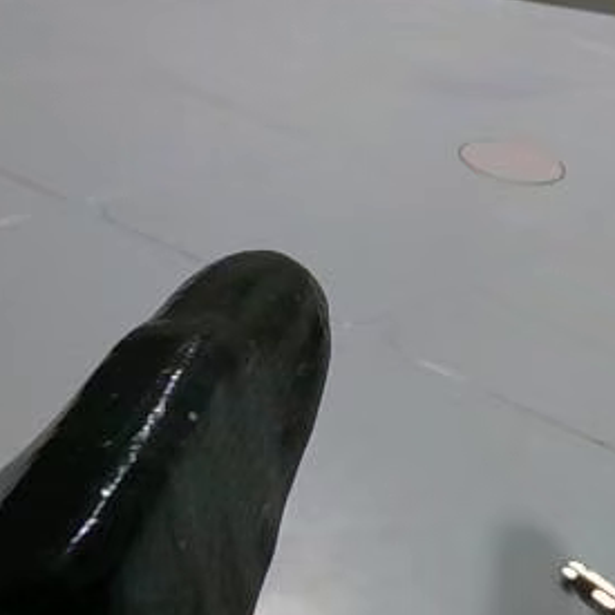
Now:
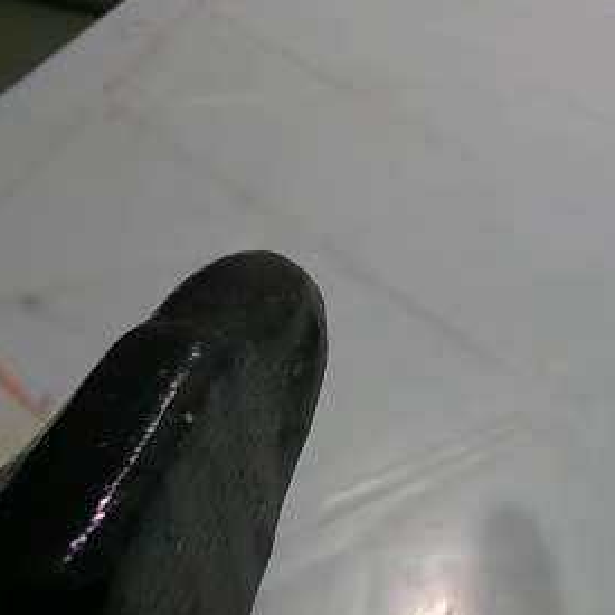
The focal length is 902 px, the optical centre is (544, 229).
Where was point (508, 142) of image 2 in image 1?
[101, 147]
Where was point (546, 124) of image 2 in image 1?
[166, 120]
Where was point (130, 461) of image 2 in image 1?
on the gripper
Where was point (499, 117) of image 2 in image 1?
[100, 119]
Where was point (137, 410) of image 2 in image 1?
on the gripper
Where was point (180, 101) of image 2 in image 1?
out of view
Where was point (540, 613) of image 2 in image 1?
out of view
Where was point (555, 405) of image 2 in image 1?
hidden
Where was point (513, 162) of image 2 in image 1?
[95, 171]
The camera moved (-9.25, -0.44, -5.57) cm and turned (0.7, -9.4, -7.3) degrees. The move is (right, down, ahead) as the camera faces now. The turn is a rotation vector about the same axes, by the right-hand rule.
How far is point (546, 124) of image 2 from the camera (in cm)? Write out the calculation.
In image 1: (166, 120)
Lens distortion: small
Corrected for the turn = (166, 120) rotated by (-0.7, 9.4, 7.3) degrees = (345, 101)
Disparity in x = 345 - 546 = -201 px
Pixels from centre = 345 - 544 = -199 px
Depth = (focal length * move right - pixels from centre * move ahead) / disparity = (902 * (-9.25) - (-199) * (-5.57)) / (-201) = (-8343.5 - 1108.43) / (-201) = -9451.93 / (-201) = 47.0 cm
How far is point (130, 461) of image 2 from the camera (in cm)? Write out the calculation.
In image 1: it moves with the camera, so can't triangulate
Depth ≈ 6.1 cm
